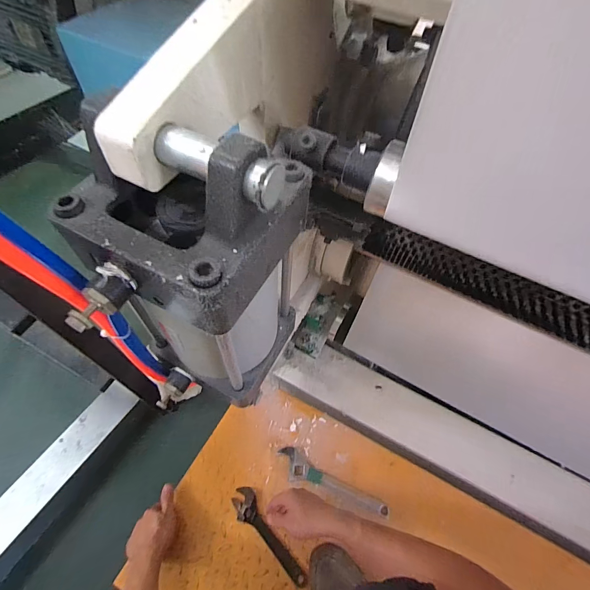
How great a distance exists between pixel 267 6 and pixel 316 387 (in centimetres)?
78.5

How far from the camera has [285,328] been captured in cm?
43.9

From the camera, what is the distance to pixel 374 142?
0.884 feet

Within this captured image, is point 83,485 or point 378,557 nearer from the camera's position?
point 378,557

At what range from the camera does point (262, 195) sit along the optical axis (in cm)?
19.5

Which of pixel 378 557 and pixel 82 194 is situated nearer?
pixel 82 194

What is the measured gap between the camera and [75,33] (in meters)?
0.359

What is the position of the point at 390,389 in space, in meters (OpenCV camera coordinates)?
(0.245, 0.243, 0.878)

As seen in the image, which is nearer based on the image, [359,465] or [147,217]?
[147,217]

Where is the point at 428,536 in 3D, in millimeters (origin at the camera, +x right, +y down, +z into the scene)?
(260, 469, 664)

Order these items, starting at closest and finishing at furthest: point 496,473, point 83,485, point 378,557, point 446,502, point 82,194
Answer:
point 82,194
point 378,557
point 446,502
point 496,473
point 83,485

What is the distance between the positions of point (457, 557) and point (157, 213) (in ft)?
1.781

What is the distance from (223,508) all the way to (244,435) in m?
0.139

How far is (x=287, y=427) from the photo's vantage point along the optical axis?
76.2 cm

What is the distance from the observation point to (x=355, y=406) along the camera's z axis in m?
0.875

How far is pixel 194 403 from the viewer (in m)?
1.085

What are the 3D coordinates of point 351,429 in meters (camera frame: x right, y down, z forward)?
(0.124, 0.296, 0.754)

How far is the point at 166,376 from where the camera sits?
40.6 cm

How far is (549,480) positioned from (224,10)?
1.100 m

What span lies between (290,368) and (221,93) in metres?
0.732

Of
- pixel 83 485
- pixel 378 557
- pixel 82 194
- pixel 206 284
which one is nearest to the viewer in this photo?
pixel 206 284

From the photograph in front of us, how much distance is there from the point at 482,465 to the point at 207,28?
0.987 m

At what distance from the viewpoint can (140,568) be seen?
1.695ft
